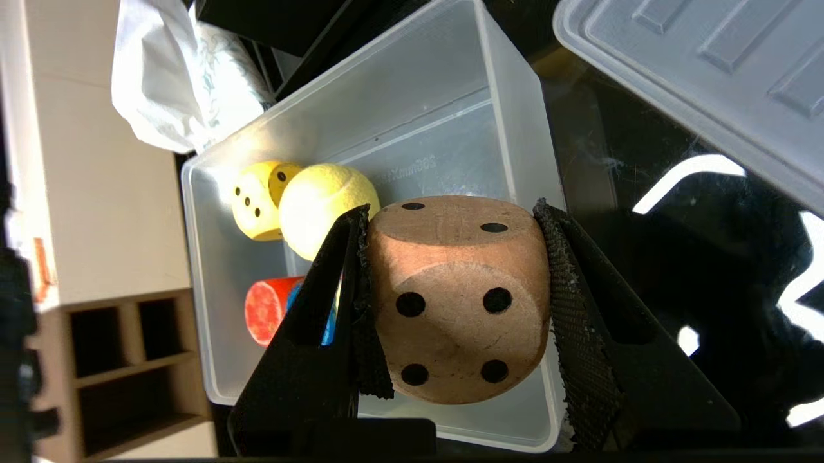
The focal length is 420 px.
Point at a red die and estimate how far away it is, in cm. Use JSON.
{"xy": [266, 316], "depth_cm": 28.7}
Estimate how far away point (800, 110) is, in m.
0.150
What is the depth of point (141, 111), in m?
0.302
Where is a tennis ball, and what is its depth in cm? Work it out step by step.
Pixel: (322, 205)
Opposite edges: (282, 233), (362, 175)
Size in pixels = √((362 − 282)² + (233 − 175)²) = 99 px
Physical size ≈ 6.1 cm
Depth = focal length × physical size ÷ size in pixels = 420 × 6.1 ÷ 99 = 25.9 cm
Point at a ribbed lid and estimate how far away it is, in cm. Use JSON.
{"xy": [708, 71], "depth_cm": 16.7}
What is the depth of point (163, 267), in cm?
111.5
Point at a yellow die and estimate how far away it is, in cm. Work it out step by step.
Pixel: (254, 205)
Opposite edges: (250, 237), (272, 161)
Size in pixels = √((272 − 250)² + (237 − 161)²) = 79 px
Physical size ≈ 5.7 cm
Depth = focal length × physical size ÷ size in pixels = 420 × 5.7 ÷ 79 = 30.3 cm
